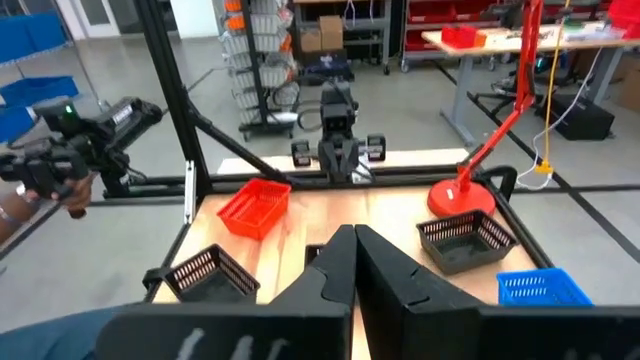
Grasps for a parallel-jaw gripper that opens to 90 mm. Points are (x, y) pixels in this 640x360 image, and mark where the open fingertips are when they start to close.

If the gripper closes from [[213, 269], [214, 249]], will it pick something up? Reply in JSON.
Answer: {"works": true}

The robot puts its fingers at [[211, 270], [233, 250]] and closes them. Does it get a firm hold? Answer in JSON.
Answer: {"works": true}

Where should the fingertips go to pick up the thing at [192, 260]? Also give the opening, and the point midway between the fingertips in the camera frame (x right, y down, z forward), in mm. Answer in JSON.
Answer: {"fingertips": [[220, 277], [244, 262]], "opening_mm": 51, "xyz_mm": [-166, 161, 609]}

